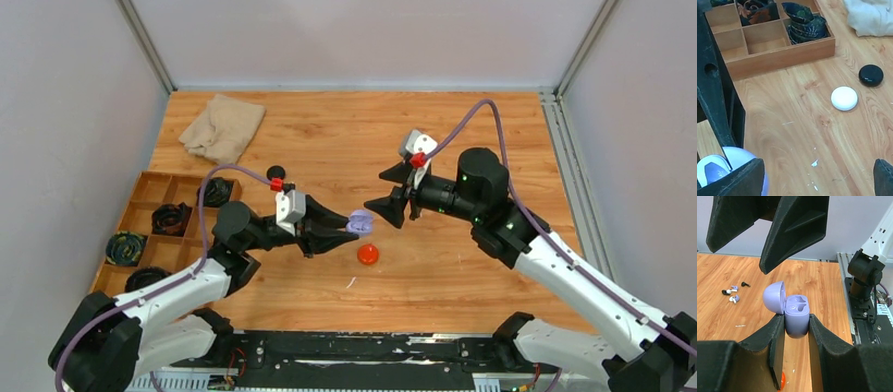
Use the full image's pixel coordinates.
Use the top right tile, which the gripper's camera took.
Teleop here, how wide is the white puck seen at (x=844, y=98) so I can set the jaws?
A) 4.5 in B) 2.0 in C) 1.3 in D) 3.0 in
B
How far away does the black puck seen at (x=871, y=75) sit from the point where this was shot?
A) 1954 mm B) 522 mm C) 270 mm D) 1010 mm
B
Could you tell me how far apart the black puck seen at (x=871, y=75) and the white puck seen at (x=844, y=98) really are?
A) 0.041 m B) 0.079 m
B
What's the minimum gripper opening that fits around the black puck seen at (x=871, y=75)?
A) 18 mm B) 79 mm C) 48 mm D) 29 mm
C
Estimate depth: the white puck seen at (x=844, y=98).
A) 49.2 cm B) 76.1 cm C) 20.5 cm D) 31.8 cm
A
